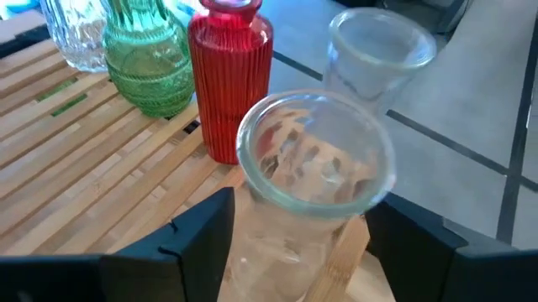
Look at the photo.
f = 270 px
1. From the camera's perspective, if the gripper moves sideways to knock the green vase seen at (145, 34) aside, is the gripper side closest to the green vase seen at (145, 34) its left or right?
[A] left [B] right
[A]
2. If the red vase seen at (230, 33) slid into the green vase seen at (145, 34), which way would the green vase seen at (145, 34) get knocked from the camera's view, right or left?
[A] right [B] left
[B]
